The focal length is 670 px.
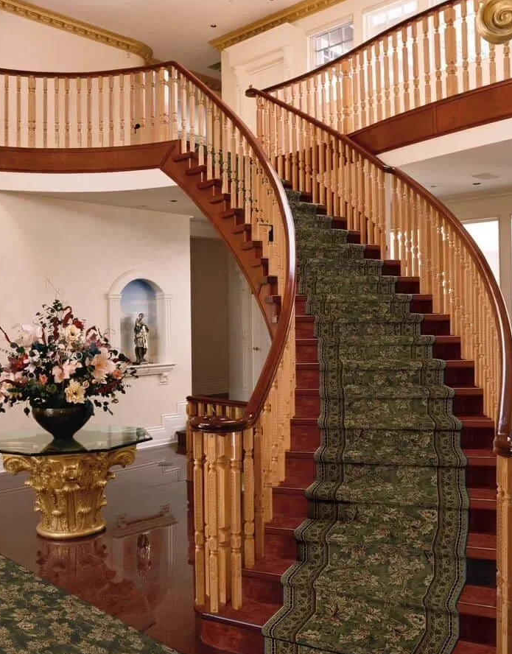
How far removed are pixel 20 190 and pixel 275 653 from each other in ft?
21.3

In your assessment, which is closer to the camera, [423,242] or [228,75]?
[423,242]

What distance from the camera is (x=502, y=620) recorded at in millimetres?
2899

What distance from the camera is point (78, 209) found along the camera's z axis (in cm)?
880

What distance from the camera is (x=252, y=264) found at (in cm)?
616

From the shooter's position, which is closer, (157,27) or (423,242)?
(423,242)

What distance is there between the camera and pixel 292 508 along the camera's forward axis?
4012 millimetres

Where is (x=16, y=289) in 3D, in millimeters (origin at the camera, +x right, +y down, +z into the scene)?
(-2946, -467, 8230)

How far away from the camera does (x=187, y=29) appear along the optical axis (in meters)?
11.1

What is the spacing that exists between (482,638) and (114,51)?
10.8m

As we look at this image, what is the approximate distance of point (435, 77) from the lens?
21.5 feet

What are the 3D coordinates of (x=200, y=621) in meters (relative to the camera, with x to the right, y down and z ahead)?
(-0.30, 1.59, 3.63)

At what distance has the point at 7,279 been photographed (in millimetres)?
8158

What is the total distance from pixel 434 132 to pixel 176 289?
4748 mm

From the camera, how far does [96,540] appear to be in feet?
16.8

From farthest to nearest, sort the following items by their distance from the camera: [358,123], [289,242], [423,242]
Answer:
[358,123], [423,242], [289,242]

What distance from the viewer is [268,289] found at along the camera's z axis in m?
5.86

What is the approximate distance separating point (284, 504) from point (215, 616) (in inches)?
32.4

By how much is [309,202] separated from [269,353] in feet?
13.2

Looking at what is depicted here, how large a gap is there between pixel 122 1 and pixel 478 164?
6.29 m

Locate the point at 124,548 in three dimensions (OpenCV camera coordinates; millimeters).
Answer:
(-967, 1624, 4928)

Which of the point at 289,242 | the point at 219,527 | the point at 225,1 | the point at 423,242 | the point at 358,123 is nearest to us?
the point at 219,527

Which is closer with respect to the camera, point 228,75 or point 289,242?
point 289,242
